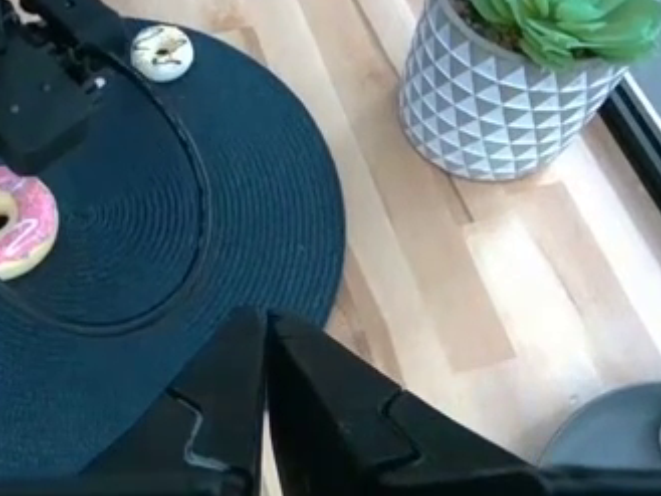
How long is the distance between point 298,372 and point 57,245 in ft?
1.31

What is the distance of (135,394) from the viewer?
1.313ft

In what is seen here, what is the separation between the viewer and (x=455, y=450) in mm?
65

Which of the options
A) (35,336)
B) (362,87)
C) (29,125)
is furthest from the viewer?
(362,87)

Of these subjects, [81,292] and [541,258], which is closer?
[81,292]

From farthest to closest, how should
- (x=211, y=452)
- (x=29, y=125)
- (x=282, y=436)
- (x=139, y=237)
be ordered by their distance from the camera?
1. (x=139, y=237)
2. (x=29, y=125)
3. (x=282, y=436)
4. (x=211, y=452)

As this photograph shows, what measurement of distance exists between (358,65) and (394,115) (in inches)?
2.17

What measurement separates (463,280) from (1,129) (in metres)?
0.31

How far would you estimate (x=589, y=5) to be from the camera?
37.7 centimetres

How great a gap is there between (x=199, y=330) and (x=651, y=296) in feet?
0.98

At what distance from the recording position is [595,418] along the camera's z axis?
42.4 cm

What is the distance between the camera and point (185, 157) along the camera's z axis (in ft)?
1.56

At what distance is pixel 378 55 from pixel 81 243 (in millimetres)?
281

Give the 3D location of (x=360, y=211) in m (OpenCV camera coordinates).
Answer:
(0.019, -0.026, 0.477)

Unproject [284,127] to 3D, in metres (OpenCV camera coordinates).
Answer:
(-0.036, -0.091, 0.495)

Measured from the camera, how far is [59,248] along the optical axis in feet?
1.42

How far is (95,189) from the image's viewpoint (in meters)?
0.46

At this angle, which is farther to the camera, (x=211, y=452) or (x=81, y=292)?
(x=81, y=292)

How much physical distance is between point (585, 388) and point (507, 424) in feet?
0.18

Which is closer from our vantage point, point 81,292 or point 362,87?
point 81,292

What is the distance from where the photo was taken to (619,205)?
50.3cm

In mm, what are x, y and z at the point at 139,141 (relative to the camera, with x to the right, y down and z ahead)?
(-145, -81, 477)

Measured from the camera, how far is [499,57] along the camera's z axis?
39.0 cm
